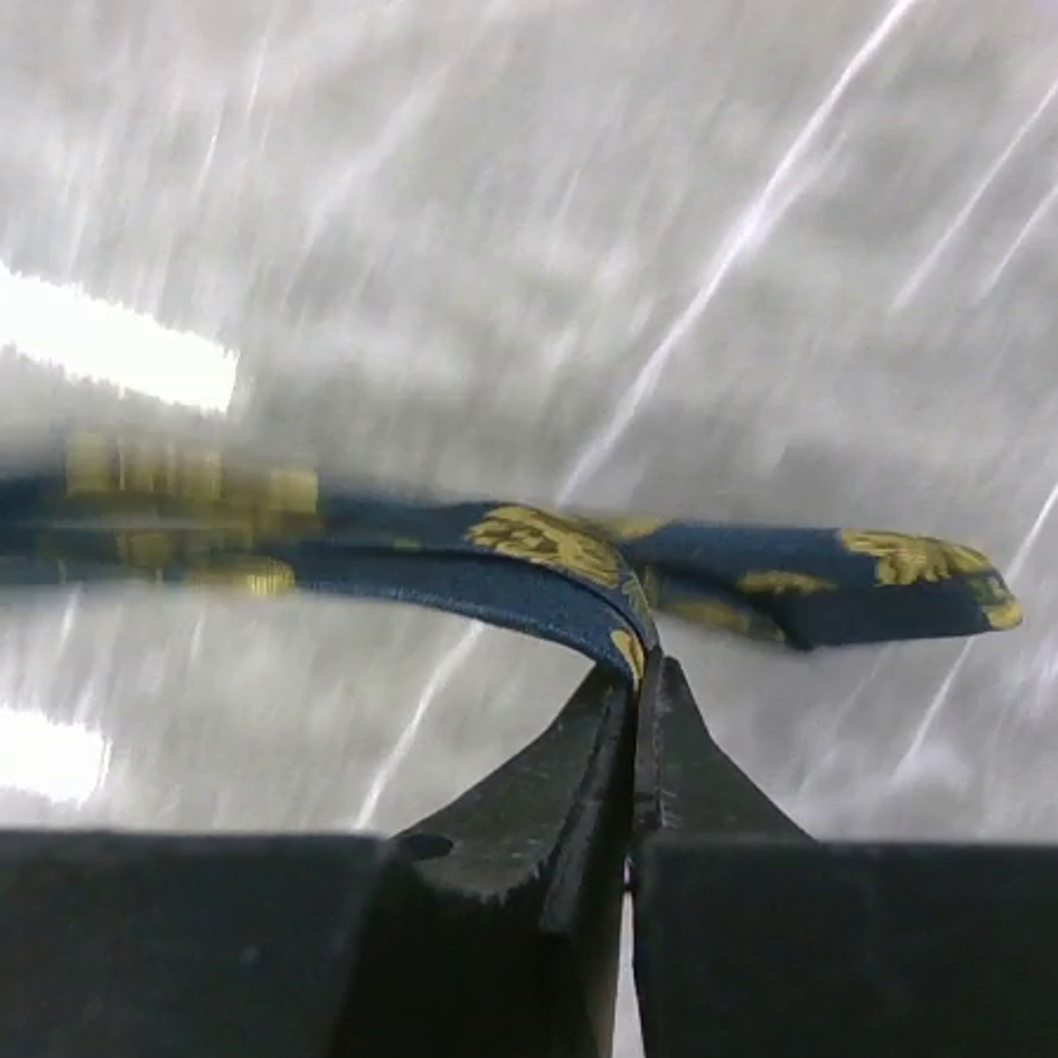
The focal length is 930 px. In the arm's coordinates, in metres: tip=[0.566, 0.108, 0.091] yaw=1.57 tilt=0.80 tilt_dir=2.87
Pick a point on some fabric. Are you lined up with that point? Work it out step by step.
Fabric: pixel (111, 507)
Spot straight below the gripper: (567, 605)
Gap right in the image ≈ -0.095 m
Gap up in the image ≈ 0.025 m
Image right, in the arm's axes = (cos(yaw), sin(yaw)) = (cos(1.57), sin(1.57)) = (0.001, 1.000)
Image up, in the arm's axes = (-sin(yaw), cos(yaw)) = (-1.000, 0.001)
Move = gap right × image right + gap up × image up = -0.095 × (0.001, 1.000) + 0.025 × (-1.000, 0.001) = (-0.025, -0.095) m
Goal = tip + move = (0.566, 0.108) + (-0.025, -0.095) = (0.541, 0.013) m
Distance to move = √((-0.025)² + (-0.095)²) = 0.098 m
Lined up (within 0.02 m)? 0.098 ≥ 0.02, so no
